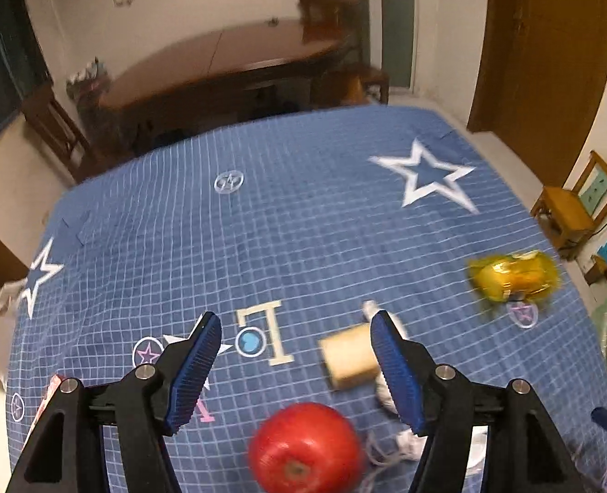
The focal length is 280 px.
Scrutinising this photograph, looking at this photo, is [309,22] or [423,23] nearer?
[309,22]

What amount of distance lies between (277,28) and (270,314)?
135.2cm

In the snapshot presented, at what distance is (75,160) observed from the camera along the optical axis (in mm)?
1121

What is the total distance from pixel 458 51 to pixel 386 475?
214.8 cm

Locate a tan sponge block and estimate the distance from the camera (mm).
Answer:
[348, 357], 176 mm

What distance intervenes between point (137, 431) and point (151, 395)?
16mm

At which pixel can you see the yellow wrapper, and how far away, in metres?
(511,274), 0.205 metres

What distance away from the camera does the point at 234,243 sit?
29.2 centimetres

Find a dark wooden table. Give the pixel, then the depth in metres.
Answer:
[222,68], 0.673 metres

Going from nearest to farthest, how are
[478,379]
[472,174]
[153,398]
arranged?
[153,398] < [478,379] < [472,174]

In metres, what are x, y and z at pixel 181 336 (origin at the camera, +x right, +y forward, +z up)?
(-0.112, 0.233, -0.083)

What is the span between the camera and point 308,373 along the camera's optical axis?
0.685ft

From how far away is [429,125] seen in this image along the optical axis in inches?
15.80

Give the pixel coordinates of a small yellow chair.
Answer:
(576,205)

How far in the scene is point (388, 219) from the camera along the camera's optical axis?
0.963 ft

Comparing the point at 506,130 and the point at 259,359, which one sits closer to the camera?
the point at 259,359

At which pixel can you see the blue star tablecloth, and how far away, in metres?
(319,214), 0.306 metres

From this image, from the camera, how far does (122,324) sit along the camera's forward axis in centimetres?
24.3

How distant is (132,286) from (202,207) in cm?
12.8

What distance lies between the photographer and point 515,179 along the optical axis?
1.266 m

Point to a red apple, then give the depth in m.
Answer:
[305,453], 0.125 m

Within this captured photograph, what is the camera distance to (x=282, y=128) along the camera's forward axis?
405mm

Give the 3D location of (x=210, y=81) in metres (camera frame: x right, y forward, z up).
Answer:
(-0.254, 0.655, 0.457)
